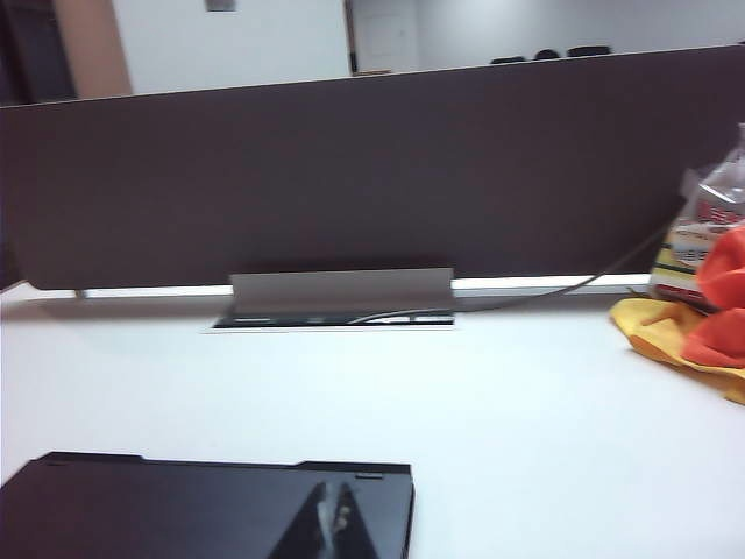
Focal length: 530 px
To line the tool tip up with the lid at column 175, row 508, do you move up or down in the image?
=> Down.
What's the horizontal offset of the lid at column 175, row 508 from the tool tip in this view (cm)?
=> Left: 16.1 centimetres.
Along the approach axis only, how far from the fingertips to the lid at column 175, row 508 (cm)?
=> 20.6 centimetres.
